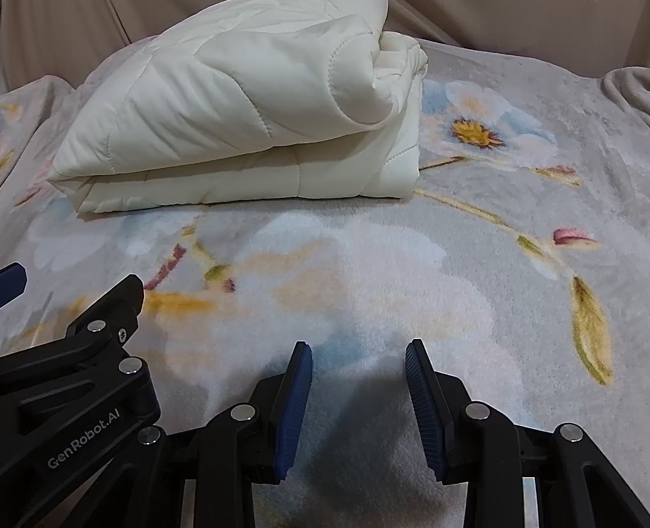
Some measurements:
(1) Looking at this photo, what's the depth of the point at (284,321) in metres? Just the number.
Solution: 0.135
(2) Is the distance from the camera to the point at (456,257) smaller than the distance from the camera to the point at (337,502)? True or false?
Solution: False
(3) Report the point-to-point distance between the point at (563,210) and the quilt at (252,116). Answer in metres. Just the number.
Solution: 0.214
